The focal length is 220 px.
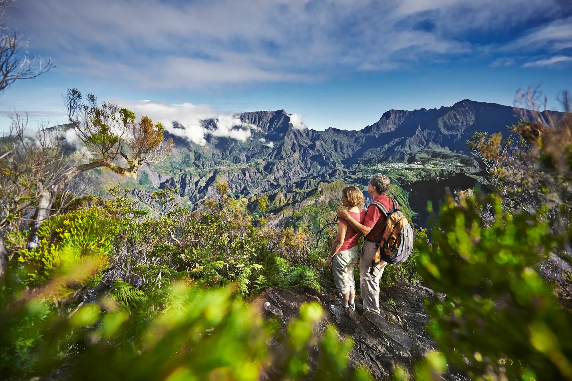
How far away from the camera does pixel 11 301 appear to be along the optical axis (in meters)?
1.81

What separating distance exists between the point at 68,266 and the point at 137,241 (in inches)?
80.8

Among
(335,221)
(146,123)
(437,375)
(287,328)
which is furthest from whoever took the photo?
(146,123)

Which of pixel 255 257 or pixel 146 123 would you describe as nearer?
pixel 255 257

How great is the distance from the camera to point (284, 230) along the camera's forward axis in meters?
14.5

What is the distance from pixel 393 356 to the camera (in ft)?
10.6

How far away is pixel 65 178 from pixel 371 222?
982 centimetres

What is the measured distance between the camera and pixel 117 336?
1.06 metres

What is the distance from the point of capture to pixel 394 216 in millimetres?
3707

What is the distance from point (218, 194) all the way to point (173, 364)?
44.9 ft

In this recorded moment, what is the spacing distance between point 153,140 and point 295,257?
8.58 m

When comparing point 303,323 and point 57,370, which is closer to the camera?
point 303,323

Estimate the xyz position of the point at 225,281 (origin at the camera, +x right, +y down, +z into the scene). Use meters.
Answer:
(-1.20, 1.82, 4.34)

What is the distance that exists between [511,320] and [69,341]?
9.61 feet

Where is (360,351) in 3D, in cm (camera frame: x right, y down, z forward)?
(108, 234, 316)

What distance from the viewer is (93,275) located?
8.04 ft

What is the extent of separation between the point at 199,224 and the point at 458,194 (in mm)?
8199

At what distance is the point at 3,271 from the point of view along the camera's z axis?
2.46 metres

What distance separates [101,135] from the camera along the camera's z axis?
27.7ft

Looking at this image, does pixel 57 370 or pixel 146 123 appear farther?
pixel 146 123

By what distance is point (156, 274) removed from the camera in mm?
3908

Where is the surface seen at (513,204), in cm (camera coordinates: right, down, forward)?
(737, 47, 704)

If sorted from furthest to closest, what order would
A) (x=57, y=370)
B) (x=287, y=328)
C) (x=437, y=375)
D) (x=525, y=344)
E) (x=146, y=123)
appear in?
(x=146, y=123) > (x=287, y=328) > (x=57, y=370) > (x=437, y=375) > (x=525, y=344)
